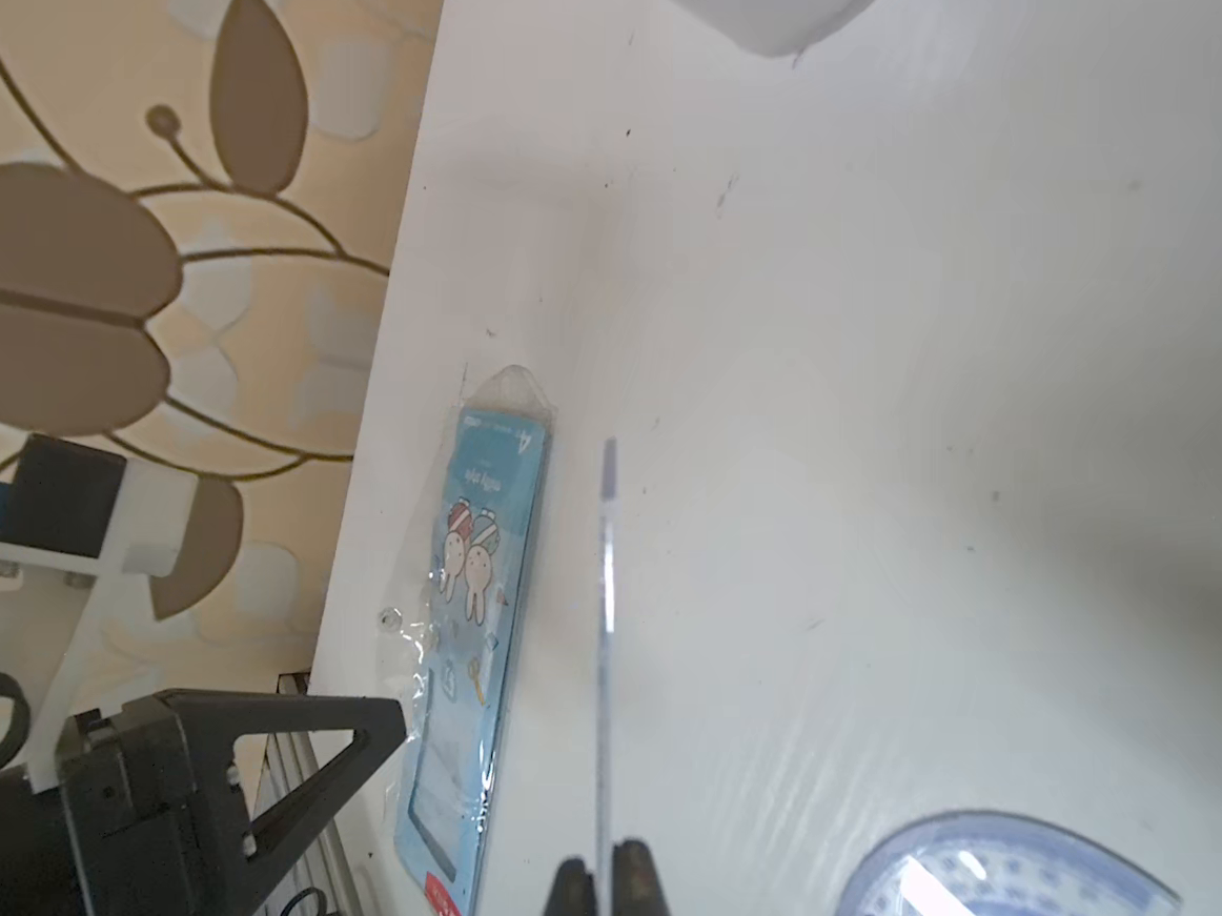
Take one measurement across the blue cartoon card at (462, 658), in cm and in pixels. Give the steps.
Real size ≈ 21.8 cm
Opposite edges: (425, 896), (501, 412)
Apparent size = √((501 − 425)² + (896 − 412)²) = 490 px
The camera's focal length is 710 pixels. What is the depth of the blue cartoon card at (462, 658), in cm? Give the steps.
Depth = focal length × real size ÷ apparent size = 710 × 21.8 ÷ 490 = 31.6 cm
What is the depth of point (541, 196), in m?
0.307
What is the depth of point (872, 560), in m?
0.163
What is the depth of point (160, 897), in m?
0.208
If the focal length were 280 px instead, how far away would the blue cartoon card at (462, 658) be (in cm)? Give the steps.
Depth = focal length × real size ÷ apparent size = 280 × 21.8 ÷ 490 = 12.5 cm
